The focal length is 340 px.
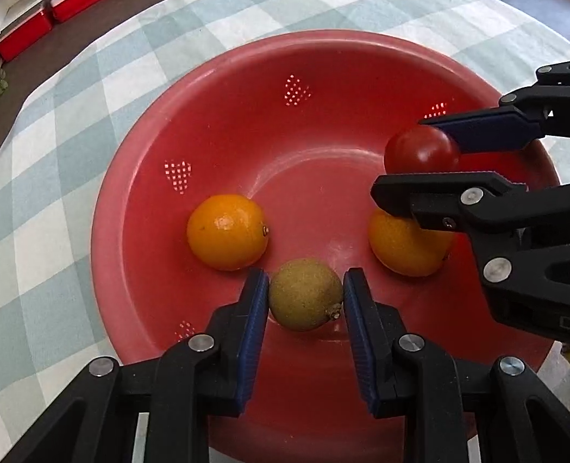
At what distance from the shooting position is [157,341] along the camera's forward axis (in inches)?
4.19

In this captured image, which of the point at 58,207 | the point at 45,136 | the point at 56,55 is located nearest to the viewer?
the point at 58,207

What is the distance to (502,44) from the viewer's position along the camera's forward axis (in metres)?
0.22

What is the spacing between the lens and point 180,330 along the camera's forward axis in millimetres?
122

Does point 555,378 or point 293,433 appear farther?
point 555,378

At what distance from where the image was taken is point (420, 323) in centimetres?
14.2

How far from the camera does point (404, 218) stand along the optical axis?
5.10 inches

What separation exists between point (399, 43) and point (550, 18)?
65.04 inches

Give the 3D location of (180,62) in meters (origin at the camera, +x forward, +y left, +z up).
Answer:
(0.238, 0.087, 0.134)

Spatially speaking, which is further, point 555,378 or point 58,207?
point 58,207

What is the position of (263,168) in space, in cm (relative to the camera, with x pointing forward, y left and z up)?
(18.2, 1.2, 3.5)

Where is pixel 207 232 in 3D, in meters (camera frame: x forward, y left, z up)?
(0.141, 0.033, -0.001)

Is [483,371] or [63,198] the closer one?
[483,371]

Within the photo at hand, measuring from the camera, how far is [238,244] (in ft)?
0.47

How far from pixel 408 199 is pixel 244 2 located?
269mm

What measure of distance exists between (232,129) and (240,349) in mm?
120

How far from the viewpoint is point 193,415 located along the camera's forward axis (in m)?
0.06

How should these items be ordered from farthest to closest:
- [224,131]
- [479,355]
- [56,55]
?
1. [56,55]
2. [224,131]
3. [479,355]

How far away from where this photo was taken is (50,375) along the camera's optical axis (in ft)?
0.48

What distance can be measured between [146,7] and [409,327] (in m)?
1.56

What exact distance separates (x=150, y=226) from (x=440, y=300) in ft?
0.44

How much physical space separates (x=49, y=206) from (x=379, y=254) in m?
0.22

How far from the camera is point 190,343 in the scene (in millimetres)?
80
